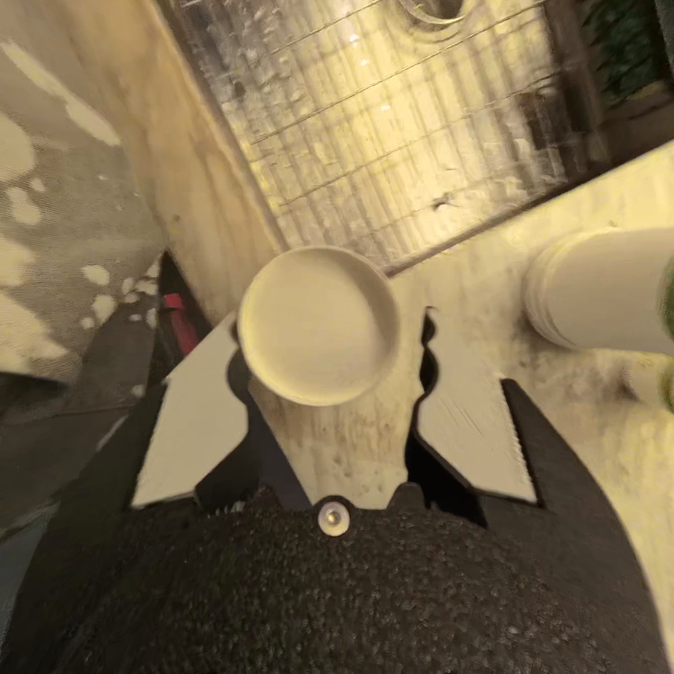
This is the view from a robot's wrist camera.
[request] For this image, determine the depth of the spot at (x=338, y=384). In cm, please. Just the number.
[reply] 11.2
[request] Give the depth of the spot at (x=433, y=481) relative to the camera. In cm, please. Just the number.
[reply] 7.0
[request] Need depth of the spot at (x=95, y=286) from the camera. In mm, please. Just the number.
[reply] 118
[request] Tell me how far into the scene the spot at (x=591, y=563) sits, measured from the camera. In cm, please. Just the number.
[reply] 4.9
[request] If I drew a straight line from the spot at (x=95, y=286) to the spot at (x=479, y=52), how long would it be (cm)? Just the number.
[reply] 49.4
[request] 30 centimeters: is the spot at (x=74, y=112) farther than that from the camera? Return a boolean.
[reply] False
